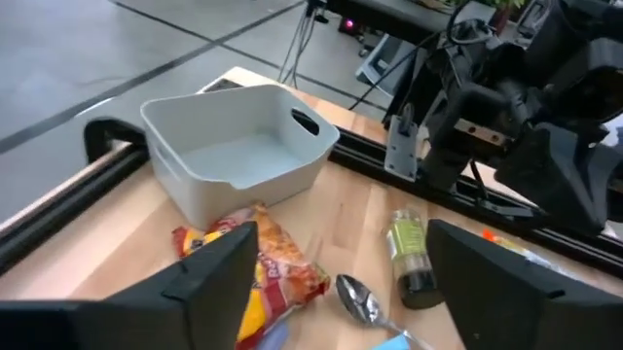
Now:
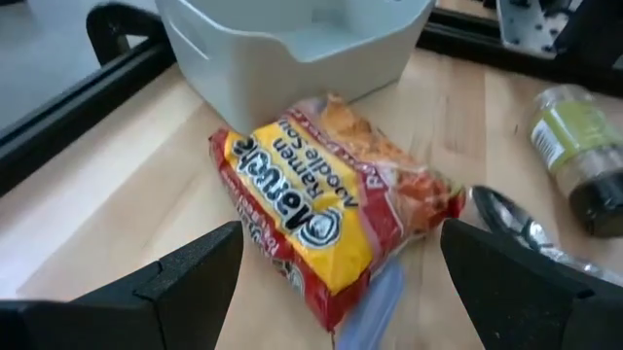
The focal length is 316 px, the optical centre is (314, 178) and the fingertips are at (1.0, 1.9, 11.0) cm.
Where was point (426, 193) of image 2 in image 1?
[305, 280]
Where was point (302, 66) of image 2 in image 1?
[240, 191]
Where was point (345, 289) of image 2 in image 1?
[246, 338]
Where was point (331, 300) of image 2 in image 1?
[238, 344]
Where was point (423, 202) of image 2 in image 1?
[303, 285]
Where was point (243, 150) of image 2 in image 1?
[196, 247]
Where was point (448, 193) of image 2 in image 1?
[318, 280]
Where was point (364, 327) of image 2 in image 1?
out of view
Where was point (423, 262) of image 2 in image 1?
[302, 322]
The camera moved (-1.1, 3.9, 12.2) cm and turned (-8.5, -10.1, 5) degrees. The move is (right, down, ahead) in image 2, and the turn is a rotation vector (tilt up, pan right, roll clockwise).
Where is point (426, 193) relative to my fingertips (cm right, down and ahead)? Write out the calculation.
In image 1: (305, 280)
Lens distortion: small
Corrected for the turn = (305, 280) rotated by (8.5, 10.1, -5) degrees = (367, 229)
Parallax in x = 367 - 426 = -59 px
Pixels from centre = 367 - 314 = 53 px
Depth = (focal length * move right - pixels from centre * move ahead) / parallax = (316 * (-1.1) - 53 * 12.2) / (-59) = (-347.6 - 646.6) / (-59) = -994.2 / (-59) = 16.9 cm
Right of the camera = (x - centre x) * depth / focal length = (426 - 314) * 16.9 / 316 = 6.0 cm
Down from the camera = (y - centre y) * depth / focal length = (193 - 178) * 16.9 / 316 = 0.8 cm
From the fingertips = (right, down, depth) - fingertips = (6.0, 0.8, 16.9) - (1.0, 1.9, 11.0) = (5.0, -1.1, 5.9) cm
Would closing now pinch that exact spot? no
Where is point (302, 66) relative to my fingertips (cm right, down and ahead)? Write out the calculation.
In image 1: (240, 191)
Lens distortion: small
Corrected for the turn = (240, 191) rotated by (8.5, 10.1, -5) degrees = (296, 148)
Parallax in y = 148 - 66 = 82 px
Pixels from centre = 148 - 178 = -30 px
Depth = (focal length * move down - pixels from centre * move ahead) / parallax = (316 * 3.9 - (-30) * 12.2) / 82 = (1232.4 - (-366)) / 82 = 1598.4 / 82 = 19.5 cm
Right of the camera = (x - centre x) * depth / focal length = (302 - 314) * 19.5 / 316 = -0.7 cm
Down from the camera = (y - centre y) * depth / focal length = (66 - 178) * 19.5 / 316 = -6.9 cm
From the fingertips = (right, down, depth) - fingertips = (-0.7, -6.9, 19.5) - (1.0, 1.9, 11.0) = (-1.7, -8.8, 8.5) cm
Would closing now pinch that exact spot? no
